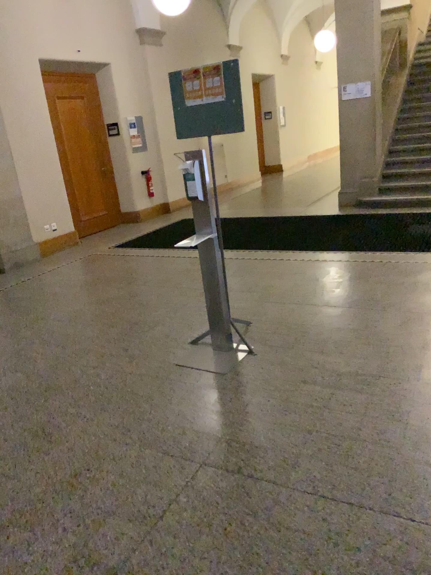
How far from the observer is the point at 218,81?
2.84 m

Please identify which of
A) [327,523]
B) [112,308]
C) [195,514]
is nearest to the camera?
[327,523]

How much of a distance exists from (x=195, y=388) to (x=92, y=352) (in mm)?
1026

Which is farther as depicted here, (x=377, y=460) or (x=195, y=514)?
(x=377, y=460)

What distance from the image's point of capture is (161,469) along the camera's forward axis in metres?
2.18

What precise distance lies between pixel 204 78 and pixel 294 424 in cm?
208

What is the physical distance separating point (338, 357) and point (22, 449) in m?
1.90

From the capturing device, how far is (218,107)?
289 centimetres

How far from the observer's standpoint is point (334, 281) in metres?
4.34

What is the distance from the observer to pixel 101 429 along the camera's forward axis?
254 centimetres

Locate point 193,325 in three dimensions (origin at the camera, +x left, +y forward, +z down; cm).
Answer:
(17, 374, 35)

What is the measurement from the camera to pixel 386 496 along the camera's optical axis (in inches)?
73.4

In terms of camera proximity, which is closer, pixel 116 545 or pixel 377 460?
pixel 116 545

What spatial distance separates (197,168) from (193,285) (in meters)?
2.00

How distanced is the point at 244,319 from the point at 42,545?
2.21 meters

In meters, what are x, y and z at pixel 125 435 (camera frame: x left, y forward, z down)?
(0.46, 2.45, 0.80)

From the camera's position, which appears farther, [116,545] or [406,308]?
[406,308]

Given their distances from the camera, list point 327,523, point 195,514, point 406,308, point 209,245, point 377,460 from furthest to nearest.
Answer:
point 406,308 > point 209,245 > point 377,460 > point 195,514 > point 327,523

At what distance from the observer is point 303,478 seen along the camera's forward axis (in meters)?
2.01

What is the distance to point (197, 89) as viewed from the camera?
294cm

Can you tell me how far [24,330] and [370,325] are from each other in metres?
2.82

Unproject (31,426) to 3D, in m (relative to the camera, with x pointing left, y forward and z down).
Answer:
(1.02, 2.65, 0.81)

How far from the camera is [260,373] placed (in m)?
2.91
